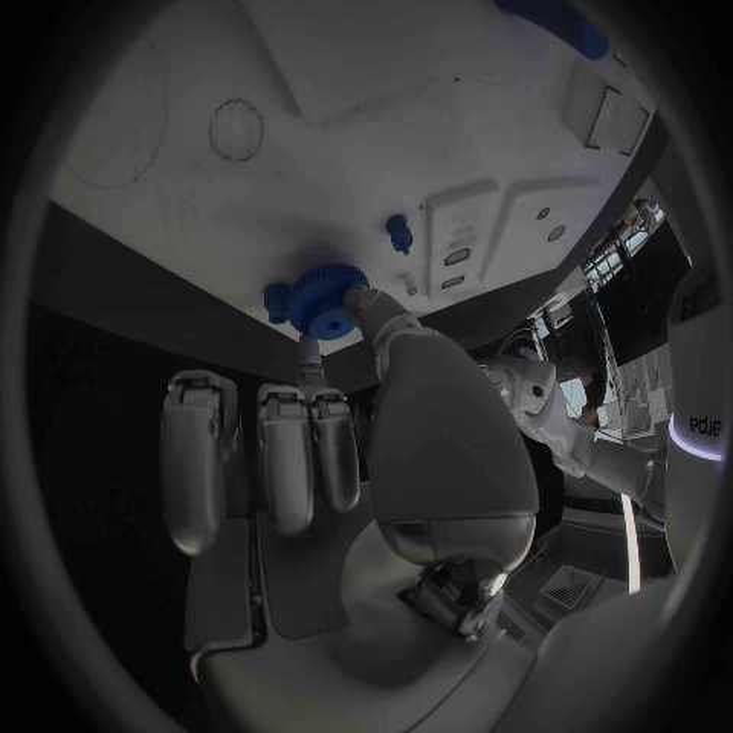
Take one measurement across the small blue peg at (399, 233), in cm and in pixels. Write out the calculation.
Actual size ≈ 2.2 cm
Edges: (394, 216), (406, 254)
Size in pixels = √((406 - 394)² + (254 - 216)²) = 40 px
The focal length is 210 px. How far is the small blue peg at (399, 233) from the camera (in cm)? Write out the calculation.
Depth = focal length × actual size / size in pixels = 210 × 2.2 / 40 = 11.6 cm
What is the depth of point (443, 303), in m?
0.25
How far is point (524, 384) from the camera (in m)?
0.26
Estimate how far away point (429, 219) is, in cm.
12.0
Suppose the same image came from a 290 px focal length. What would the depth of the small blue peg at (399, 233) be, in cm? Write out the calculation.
Depth = focal length × actual size / size in pixels = 290 × 2.2 / 40 = 15.9 cm
